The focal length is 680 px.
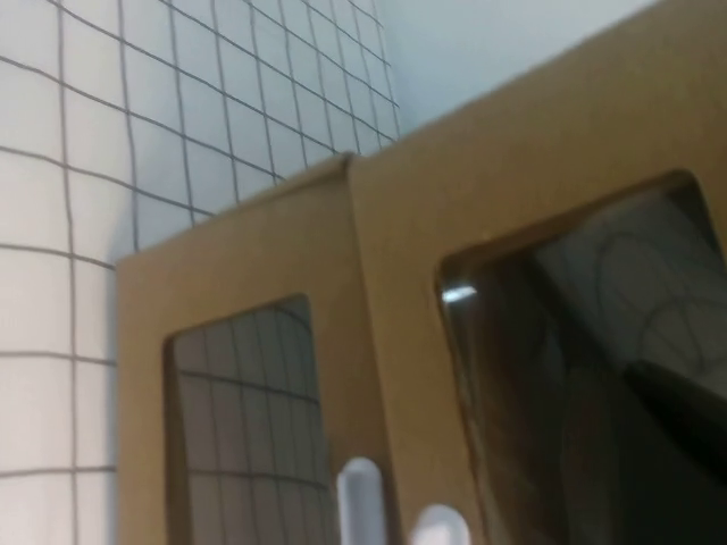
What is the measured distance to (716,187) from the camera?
199 millimetres

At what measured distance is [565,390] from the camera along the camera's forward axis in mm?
230

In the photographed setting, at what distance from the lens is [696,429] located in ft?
0.30
